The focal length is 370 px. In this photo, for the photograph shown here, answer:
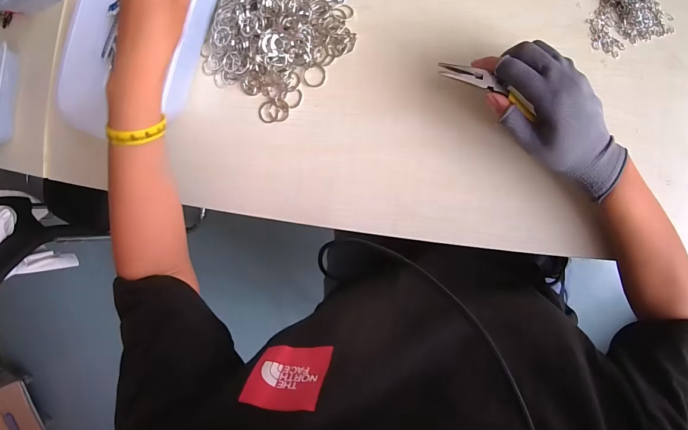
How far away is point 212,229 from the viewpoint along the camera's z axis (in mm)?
1201

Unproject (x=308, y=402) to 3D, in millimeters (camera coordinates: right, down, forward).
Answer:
(-21, 127, 223)

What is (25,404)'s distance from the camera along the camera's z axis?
6.249 ft

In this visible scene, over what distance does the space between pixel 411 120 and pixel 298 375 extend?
0.843ft

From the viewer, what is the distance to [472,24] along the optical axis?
0.323 metres

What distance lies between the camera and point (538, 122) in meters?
0.261

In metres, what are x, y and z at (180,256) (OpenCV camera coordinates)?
(-0.167, 0.045, 0.350)

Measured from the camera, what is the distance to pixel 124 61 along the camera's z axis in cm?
24.1

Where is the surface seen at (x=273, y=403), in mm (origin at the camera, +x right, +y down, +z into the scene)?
(-45, 131, 225)

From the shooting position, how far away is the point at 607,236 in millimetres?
304

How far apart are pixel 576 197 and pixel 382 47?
9.84 inches

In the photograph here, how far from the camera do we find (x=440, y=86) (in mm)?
342

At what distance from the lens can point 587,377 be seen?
0.218 metres

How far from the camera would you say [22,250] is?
0.650 metres
